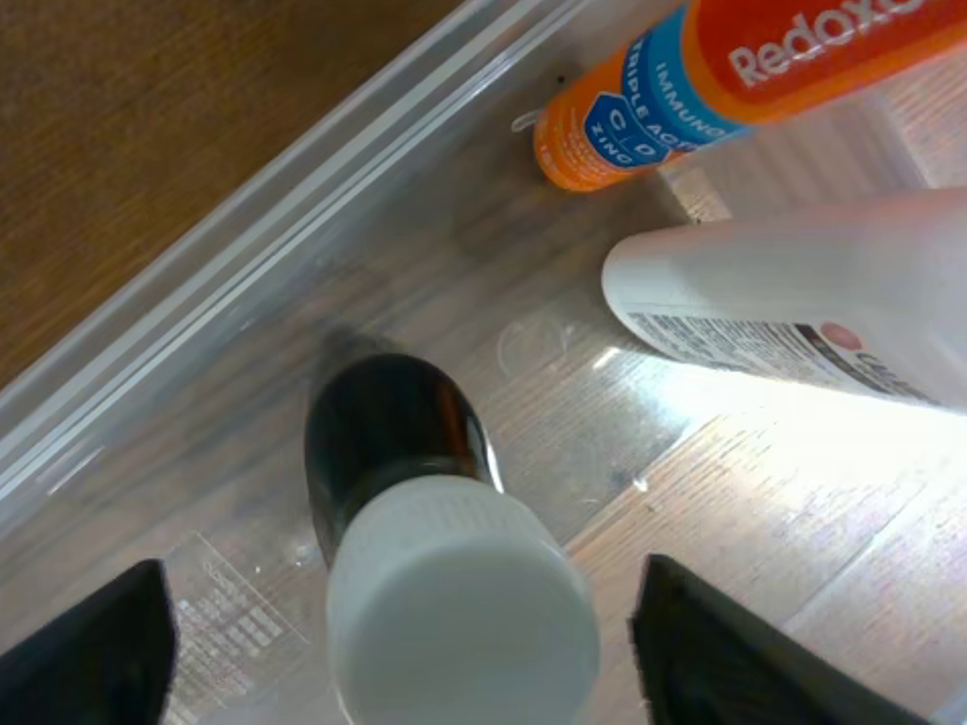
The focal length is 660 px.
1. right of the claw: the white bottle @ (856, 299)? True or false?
true
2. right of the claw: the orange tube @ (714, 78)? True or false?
true
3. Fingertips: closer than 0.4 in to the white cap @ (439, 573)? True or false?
false
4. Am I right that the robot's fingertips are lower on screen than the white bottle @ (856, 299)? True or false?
true
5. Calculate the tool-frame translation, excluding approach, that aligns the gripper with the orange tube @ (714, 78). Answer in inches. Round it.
right by 2 in, up by 3 in
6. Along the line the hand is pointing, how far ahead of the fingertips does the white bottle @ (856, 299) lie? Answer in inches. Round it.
1 in
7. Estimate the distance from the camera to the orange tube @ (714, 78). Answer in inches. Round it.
4 in
